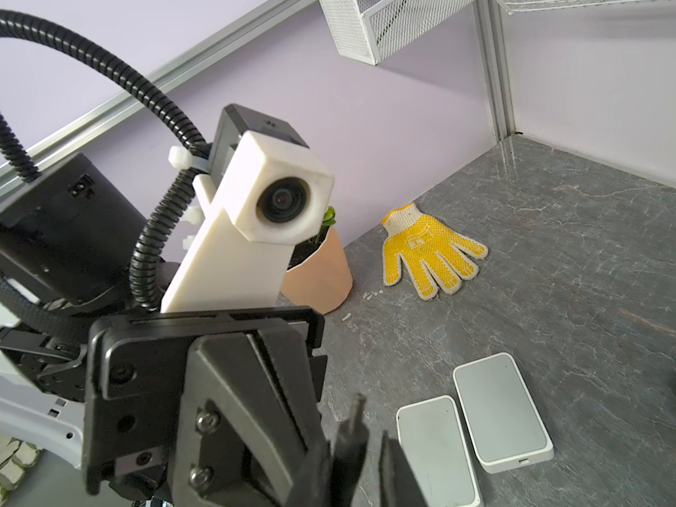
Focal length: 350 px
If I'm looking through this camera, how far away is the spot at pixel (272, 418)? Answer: I'd say 4.4 in.
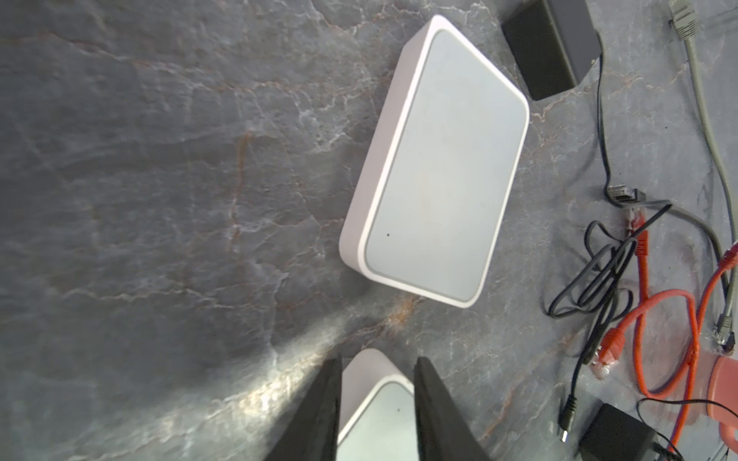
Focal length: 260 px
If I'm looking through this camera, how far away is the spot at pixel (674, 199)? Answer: I'd say 11.2 in.
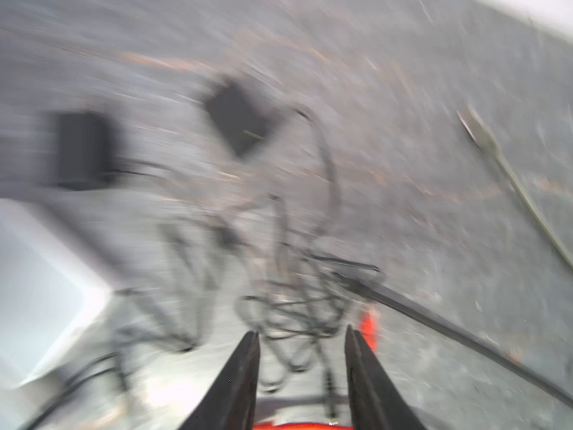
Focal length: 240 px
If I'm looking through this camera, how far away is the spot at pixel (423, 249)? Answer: I'd say 8.0 in.
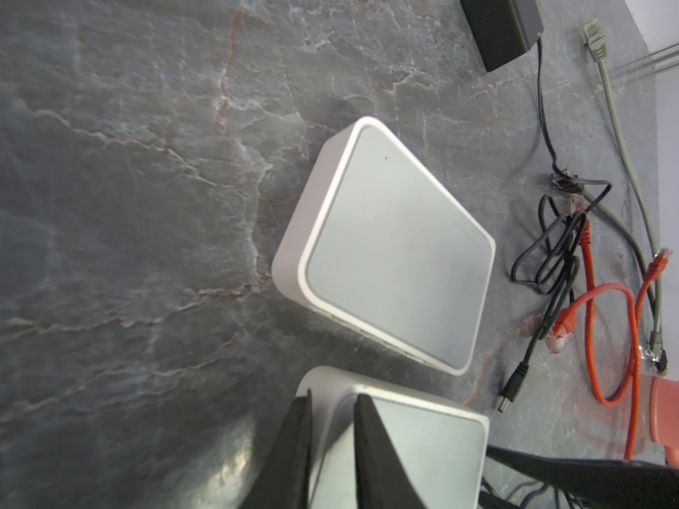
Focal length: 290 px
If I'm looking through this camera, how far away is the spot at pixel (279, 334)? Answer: I'd say 4.2 in.
